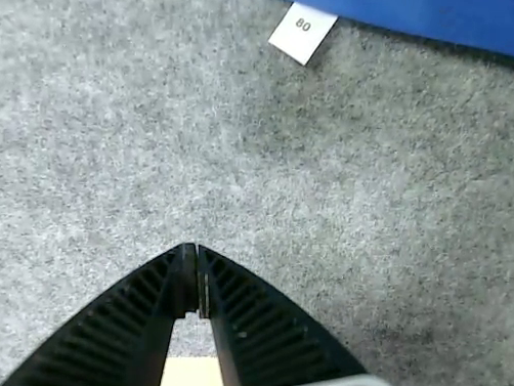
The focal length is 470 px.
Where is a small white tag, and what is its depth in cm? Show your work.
Location: (304, 27)
Opposite edges: (285, 17), (321, 41)
Size in pixels = √((321 − 285)² + (41 − 17)²) = 43 px
Actual size ≈ 1.4 cm
Depth = focal length × actual size / size in pixels = 470 × 1.4 / 43 = 15.3 cm
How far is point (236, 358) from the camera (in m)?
0.087
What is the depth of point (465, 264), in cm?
16.9
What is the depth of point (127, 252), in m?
0.174
